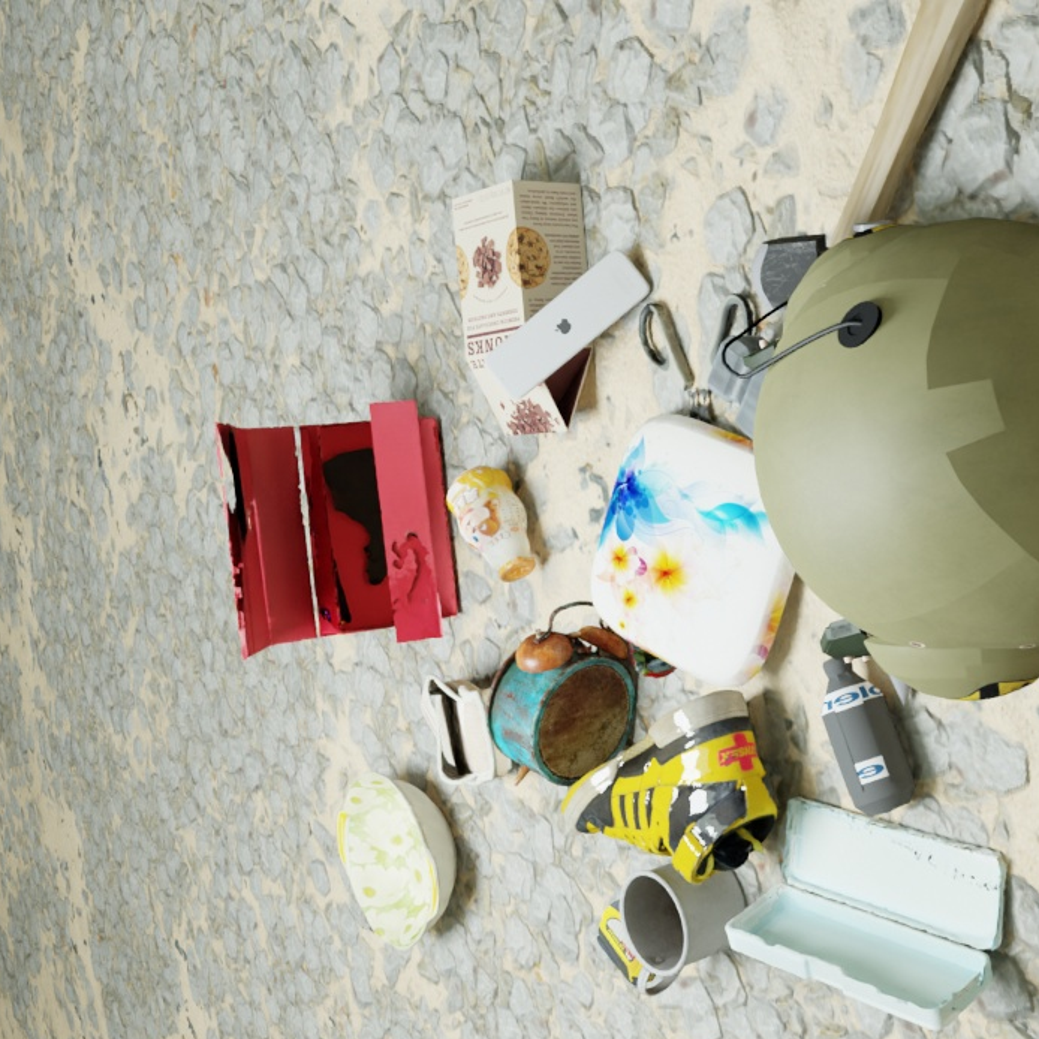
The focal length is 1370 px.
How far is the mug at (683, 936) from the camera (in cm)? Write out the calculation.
Opposite edges: (618, 904), (747, 904)
Actual size across the view ≈ 10.4 cm
Size in the image = 747 − 618 = 129 px
Distance = focal length × actual size / size in the image = 1370 × 10.4 / 129 = 110.4 cm
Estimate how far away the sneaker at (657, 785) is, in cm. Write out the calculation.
Opposite edges: (574, 829), (746, 700)
Actual size across the view ≈ 17.0 cm
Size in the image = √((746 − 574)² + (829 − 700)²) = 215 px
Distance = focal length × actual size / size in the image = 1370 × 17.0 / 215 = 108.3 cm
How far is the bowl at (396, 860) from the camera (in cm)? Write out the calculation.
Opposite edges: (360, 775), (420, 939)
Actual size across the view ≈ 18.7 cm
Size in the image = √((420 − 360)² + (939 − 775)²) = 175 px
Distance = focal length × actual size / size in the image = 1370 × 18.7 / 175 = 146.4 cm
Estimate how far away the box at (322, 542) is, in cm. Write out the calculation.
Opposite edges: (376, 402), (405, 642)
Actual size across the view ≈ 22.4 cm
Size in the image = √((405 − 376)² + (642 − 402)²) = 242 px
Distance = focal length × actual size / size in the image = 1370 × 22.4 / 242 = 126.8 cm
